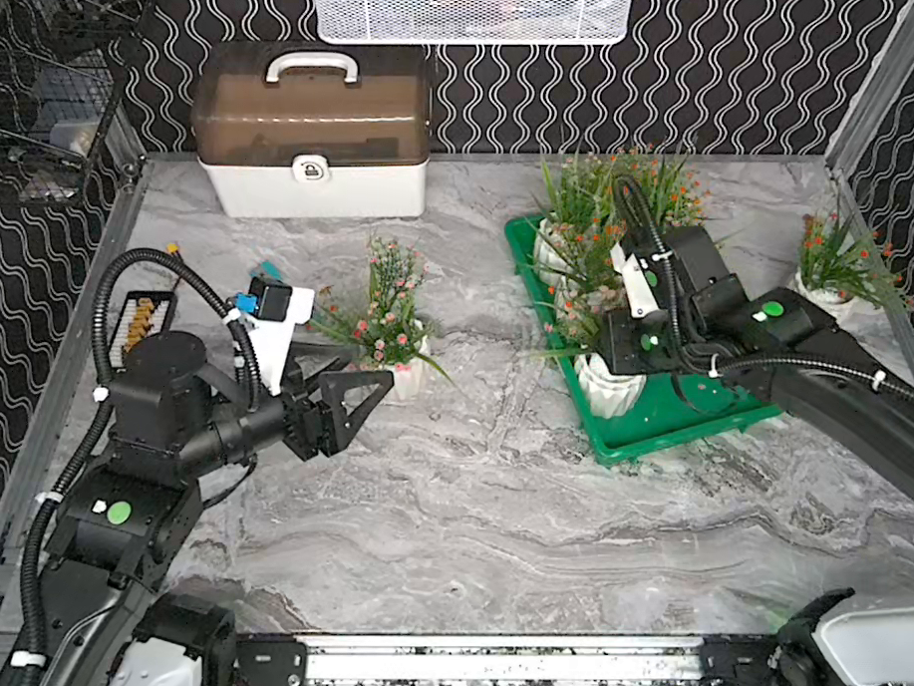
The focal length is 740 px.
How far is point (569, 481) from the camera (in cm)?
89.5
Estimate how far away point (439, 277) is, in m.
1.08
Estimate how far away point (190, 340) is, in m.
0.56
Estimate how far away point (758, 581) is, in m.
0.82
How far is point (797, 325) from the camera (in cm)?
56.8
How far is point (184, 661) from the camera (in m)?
0.63
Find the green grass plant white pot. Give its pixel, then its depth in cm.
(581, 205), 101.2 cm
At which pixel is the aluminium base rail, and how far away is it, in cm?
(468, 672), 77.1 cm
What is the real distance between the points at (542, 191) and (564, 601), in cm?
50.6
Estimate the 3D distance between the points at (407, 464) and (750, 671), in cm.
42.1
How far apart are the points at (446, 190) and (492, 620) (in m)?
0.62
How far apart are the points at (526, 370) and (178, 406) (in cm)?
54.3
